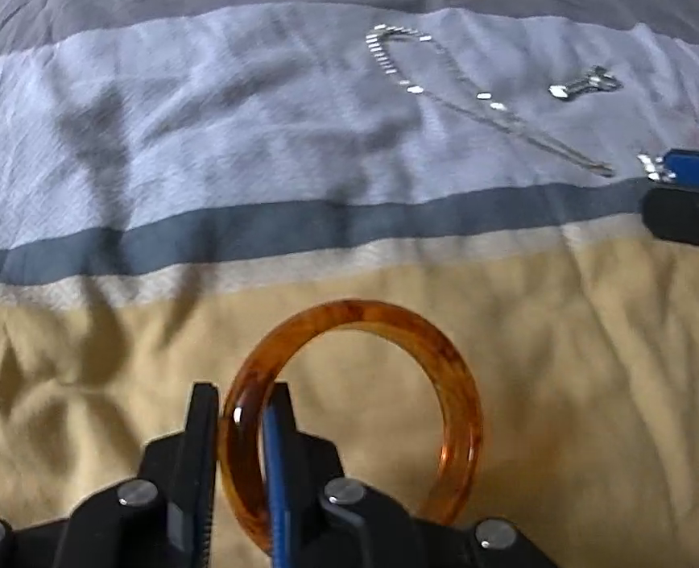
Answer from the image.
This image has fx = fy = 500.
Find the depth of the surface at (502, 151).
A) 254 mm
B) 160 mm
A)
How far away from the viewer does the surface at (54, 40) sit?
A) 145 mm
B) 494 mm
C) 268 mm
C)
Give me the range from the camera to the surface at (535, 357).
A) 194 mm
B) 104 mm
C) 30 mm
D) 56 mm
A)
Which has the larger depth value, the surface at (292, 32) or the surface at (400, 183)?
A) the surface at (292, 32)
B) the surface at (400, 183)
A)
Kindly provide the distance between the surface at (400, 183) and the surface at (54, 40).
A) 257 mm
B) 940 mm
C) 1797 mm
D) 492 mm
A)
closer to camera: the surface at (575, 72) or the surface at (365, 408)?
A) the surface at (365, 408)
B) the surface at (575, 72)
A)
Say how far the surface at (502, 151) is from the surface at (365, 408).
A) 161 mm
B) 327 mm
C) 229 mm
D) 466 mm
A)
